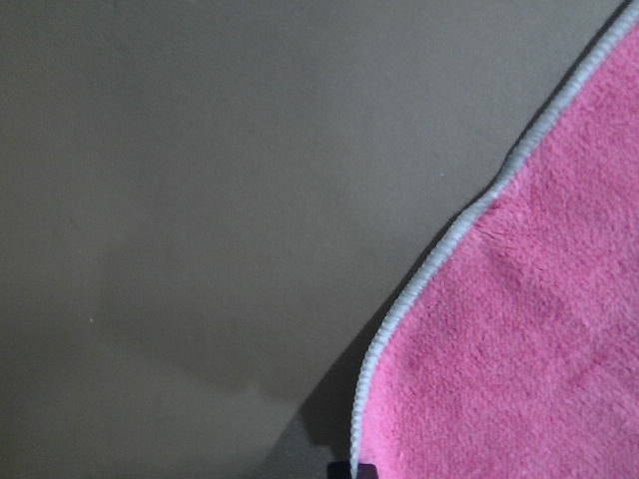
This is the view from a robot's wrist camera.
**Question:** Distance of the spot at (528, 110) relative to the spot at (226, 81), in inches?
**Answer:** 4.5

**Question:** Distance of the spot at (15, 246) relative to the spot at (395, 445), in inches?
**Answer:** 6.4

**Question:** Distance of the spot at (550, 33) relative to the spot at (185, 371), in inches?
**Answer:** 7.5

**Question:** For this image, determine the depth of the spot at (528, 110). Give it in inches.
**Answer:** 7.0

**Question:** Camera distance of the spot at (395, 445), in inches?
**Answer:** 7.0

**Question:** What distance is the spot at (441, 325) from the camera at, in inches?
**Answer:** 6.9

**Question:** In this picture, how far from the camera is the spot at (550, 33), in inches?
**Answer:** 6.9

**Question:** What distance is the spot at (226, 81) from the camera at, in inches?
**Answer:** 6.9

